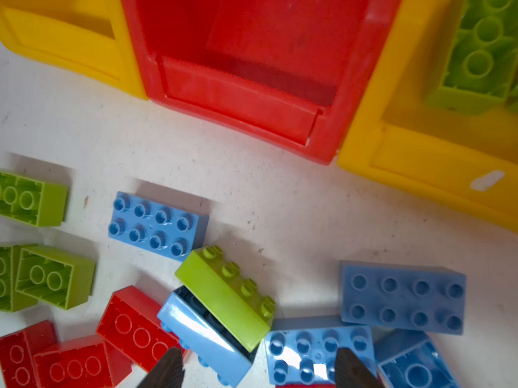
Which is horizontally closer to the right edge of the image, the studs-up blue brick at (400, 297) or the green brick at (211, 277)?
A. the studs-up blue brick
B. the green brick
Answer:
A. the studs-up blue brick
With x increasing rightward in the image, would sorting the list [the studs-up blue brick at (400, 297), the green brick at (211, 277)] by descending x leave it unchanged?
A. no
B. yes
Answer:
B. yes
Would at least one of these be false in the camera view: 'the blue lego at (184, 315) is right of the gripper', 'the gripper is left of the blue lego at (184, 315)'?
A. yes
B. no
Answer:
A. yes
